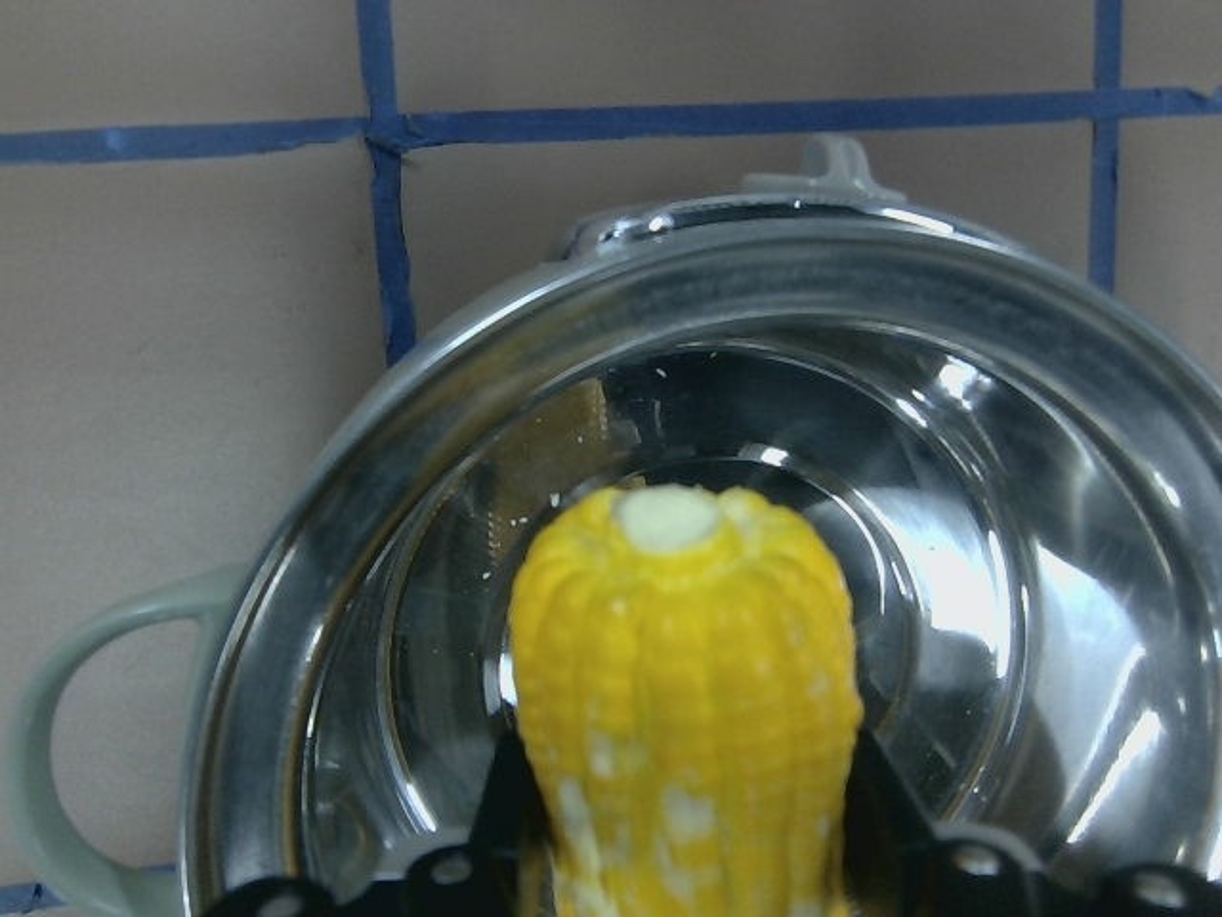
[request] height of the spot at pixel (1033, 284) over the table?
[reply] 13.6cm
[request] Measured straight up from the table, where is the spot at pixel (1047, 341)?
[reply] 13.0cm
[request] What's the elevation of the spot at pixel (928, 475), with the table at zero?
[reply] 5.4cm
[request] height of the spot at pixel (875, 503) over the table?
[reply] 4.4cm
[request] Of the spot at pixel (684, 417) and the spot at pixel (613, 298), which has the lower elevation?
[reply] the spot at pixel (684, 417)
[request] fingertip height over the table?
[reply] 14.4cm
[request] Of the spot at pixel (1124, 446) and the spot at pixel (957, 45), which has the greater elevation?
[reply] the spot at pixel (1124, 446)
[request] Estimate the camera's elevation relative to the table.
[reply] 29.0cm
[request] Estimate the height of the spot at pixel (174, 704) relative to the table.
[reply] 0.0cm
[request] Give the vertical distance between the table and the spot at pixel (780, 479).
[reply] 3.9cm
